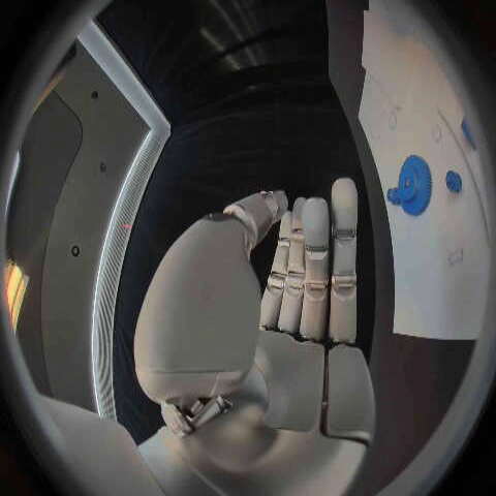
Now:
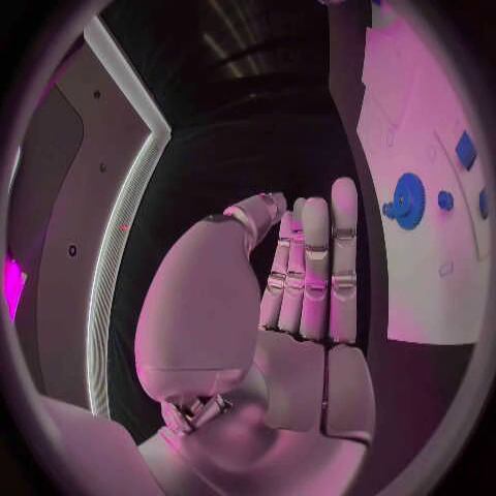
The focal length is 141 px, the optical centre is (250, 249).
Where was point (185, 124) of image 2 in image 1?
[184, 120]
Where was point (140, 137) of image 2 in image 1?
[139, 135]
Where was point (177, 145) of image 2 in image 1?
[177, 141]
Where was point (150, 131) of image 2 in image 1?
[149, 129]
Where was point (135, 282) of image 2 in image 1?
[138, 280]
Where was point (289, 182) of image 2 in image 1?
[290, 174]
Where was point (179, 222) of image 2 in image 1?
[180, 218]
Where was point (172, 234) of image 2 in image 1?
[173, 230]
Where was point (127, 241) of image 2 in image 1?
[129, 240]
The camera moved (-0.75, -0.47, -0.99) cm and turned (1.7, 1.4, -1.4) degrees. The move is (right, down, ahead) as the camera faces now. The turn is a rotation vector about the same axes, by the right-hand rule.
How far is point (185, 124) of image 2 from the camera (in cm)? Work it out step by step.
Match in image 1: (184, 120)
Lens distortion: too large to triangulate
Depth by eye ~ 120.4 cm
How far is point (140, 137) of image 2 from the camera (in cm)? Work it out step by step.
Match in image 1: (139, 135)
Lens distortion: too large to triangulate
Depth by eye ~ 101.6 cm
